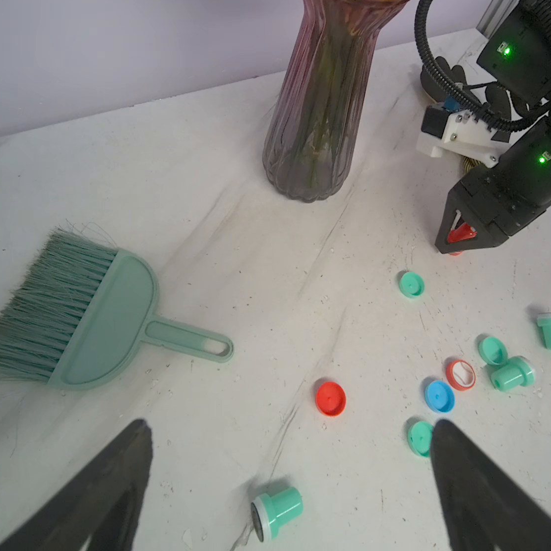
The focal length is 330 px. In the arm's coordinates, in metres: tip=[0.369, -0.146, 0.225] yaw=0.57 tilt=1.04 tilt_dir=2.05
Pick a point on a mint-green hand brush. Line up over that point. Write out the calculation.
Mint-green hand brush: at (77, 320)
Where the gripper would land: (259, 461)
Gap right in the picture ≈ -0.162 m
Gap up in the picture ≈ 0.097 m
Picture right, in the arm's axes = (cos(yaw), sin(yaw)) = (cos(0.57), sin(0.57)) = (0.842, 0.540)
Picture up, in the arm's axes = (-sin(yaw), cos(yaw)) = (-0.540, 0.842)
Move = gap right * picture right + gap up * picture up = -0.162 * (0.842, 0.540) + 0.097 * (-0.540, 0.842) = (-0.189, -0.006) m
Goal = tip + move = (0.369, -0.146) + (-0.189, -0.006) = (0.180, -0.152) m
Distance to move = sqrt((-0.189)^2 + (-0.006)^2) = 0.189 m
Already lined up (within 0.02 m)? 0.189 >= 0.02, so no
